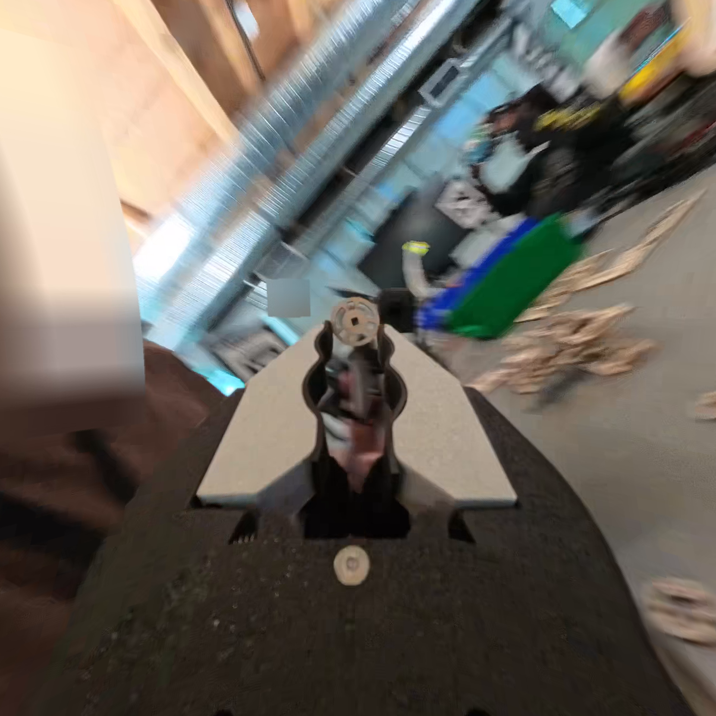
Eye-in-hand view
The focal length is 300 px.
Prompt: In terms of distance to the camera, which is greater: the point at (x=192, y=72) or the point at (x=603, y=377)? Use a full sentence.
Response: Between the point at (x=192, y=72) and the point at (x=603, y=377), the one lying at greater depth is the point at (x=192, y=72).

Prompt: Tell me the distance between the point at (x=572, y=40) and the point at (x=603, y=377). No need to be exact. Use a full sentence.
Response: In the real scene, the point at (x=572, y=40) and the point at (x=603, y=377) are separated by 25 ft, point to point.

Prompt: What's the distance from my viewpoint to the point at (x=518, y=13)? No need to be exact. Tell me briefly.
Response: The point at (x=518, y=13) sits 15 ft from the camera.

Prompt: Does the point at (x=257, y=149) sit beyond the 20 ft mark from the camera? Write 1 for yes and 0 for no.
Response: 0

Prompt: Work out how far the point at (x=192, y=72) is from the point at (x=160, y=493). No need to be exact. Use a full sentence.
Response: Measured in 3D, the distance from the point at (x=192, y=72) to the point at (x=160, y=493) is 11 ft.

